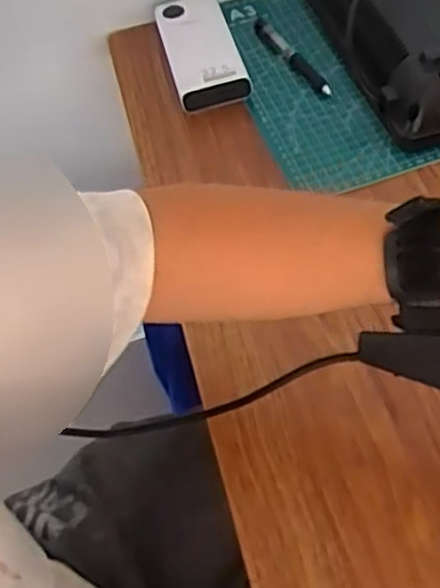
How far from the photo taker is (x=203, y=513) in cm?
61.7

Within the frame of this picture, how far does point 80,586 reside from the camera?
550mm

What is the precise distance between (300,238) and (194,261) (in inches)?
2.30

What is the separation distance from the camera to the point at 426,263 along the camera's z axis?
0.322 metres

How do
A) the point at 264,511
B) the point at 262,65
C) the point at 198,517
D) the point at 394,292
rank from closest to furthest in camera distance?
the point at 394,292, the point at 264,511, the point at 198,517, the point at 262,65

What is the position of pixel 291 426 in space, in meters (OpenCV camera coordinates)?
(0.049, 0.086, 0.486)

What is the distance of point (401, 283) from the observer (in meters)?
0.333

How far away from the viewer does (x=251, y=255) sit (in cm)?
37.2

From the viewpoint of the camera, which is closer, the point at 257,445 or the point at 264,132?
the point at 257,445

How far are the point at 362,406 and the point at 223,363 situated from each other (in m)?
0.107

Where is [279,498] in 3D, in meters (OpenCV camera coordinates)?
(0.039, 0.126, 0.464)

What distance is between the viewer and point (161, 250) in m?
0.382

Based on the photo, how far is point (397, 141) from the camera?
60.8cm

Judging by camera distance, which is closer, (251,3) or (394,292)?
(394,292)

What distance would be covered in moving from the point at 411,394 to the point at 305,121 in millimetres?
281

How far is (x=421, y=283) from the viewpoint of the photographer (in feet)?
1.069

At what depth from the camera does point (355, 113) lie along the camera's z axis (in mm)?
642

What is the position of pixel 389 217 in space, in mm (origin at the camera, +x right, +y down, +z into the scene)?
(80, -36, 326)

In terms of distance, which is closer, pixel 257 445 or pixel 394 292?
pixel 394 292

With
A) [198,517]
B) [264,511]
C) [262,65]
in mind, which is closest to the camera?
[264,511]

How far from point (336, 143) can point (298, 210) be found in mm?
288

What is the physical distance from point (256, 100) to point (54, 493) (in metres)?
0.386

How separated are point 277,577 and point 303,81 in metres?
0.439
